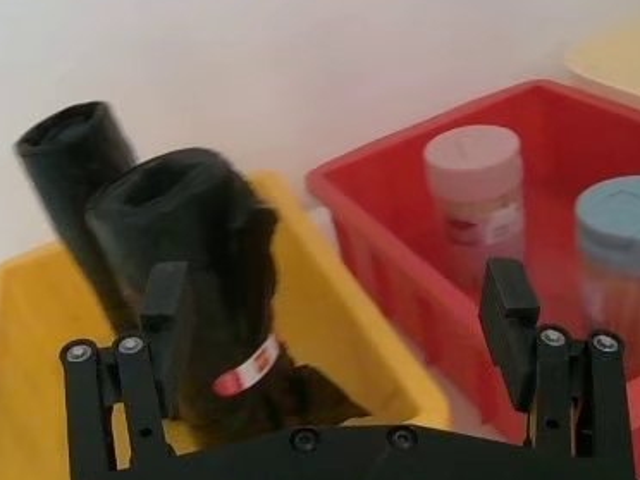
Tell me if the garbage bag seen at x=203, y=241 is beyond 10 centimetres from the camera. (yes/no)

yes

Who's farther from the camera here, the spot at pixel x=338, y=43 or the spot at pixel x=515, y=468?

the spot at pixel x=338, y=43

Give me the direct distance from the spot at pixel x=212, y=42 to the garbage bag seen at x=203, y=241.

27.8 centimetres

